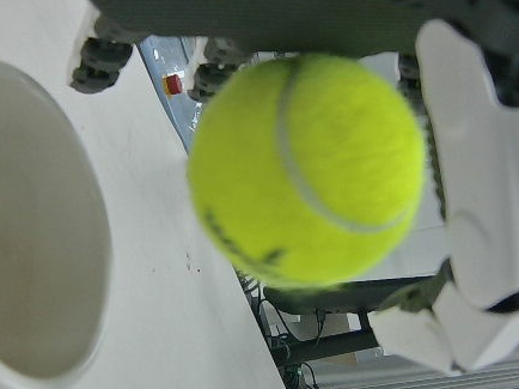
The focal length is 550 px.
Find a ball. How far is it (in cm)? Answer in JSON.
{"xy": [306, 157], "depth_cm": 10.0}
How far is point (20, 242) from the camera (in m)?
0.234
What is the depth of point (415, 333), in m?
0.118
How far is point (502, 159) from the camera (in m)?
0.077
